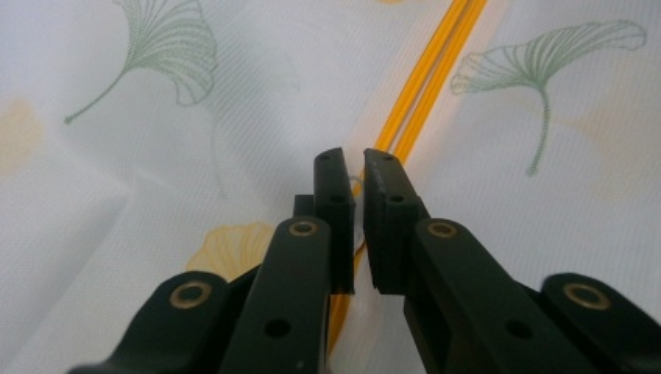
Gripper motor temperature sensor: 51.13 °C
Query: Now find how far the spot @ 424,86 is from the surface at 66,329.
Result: Measured in 3D, the distance from the surface at 66,329 to the spot @ 424,86 is 14cm.
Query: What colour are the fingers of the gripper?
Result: The fingers of the gripper are black.
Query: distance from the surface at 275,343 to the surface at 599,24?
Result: As the crow flies, the surface at 275,343 to the surface at 599,24 is 16cm.
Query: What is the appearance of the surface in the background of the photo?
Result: It is a pale, whitish surface printed with fan-shaped leaves in green and yellow.
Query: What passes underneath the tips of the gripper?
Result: A pair of narrow, parallel orange strips passes underneath the tips of the gripper.
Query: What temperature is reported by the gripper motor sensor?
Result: 51.13 °C
